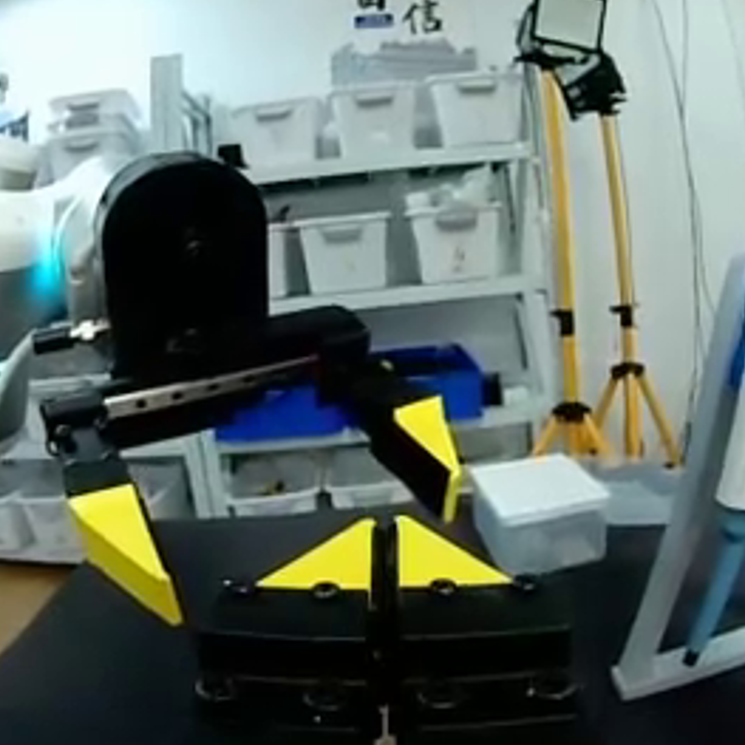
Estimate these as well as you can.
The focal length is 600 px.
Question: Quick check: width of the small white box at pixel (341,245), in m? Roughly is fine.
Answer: About 0.25 m.

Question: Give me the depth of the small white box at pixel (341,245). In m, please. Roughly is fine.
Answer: Depth: 1.82 m.

